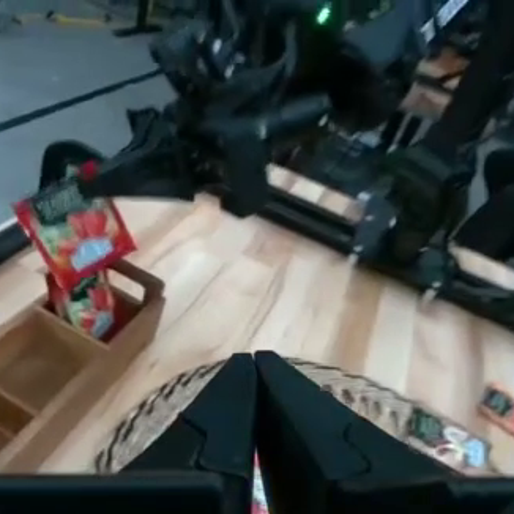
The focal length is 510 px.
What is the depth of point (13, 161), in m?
2.377
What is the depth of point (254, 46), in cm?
37.1
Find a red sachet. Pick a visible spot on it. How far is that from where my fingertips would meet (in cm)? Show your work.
Where the fingertips would meet: at (256, 379), depth ≈ 11.0 cm
Red sachet: at (74, 227), depth ≈ 38.6 cm
Ahead = object depth - fingertip depth = 38.6 - 11.0 = 27.6 cm
Right of the fingertips ≈ -11.2 cm
Down from the fingertips ≈ -6.6 cm
Distance = sqrt(ahead^2 + right^2 + down^2) = sqrt(27.6^2 + (-11.2)^2 + (-6.6)^2) = 30.5 cm
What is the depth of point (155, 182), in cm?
37.9
